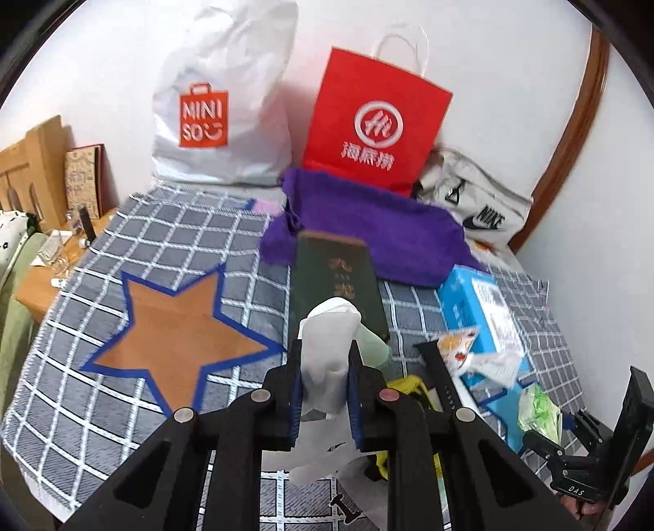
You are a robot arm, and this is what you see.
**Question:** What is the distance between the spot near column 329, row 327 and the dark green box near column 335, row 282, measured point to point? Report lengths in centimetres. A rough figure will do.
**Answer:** 11 centimetres.

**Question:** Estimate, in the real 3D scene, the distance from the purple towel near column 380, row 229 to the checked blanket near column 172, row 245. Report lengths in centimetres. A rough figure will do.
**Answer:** 32 centimetres.

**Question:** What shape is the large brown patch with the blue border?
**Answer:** The brown patch is shaped like a five-pointed star.

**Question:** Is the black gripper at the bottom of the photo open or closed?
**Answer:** The gripper is closed, with its jaws close together around some white material.

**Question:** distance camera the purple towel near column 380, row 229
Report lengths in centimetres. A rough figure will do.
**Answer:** 41 centimetres.

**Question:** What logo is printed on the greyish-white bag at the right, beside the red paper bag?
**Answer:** A Nike swoosh logo

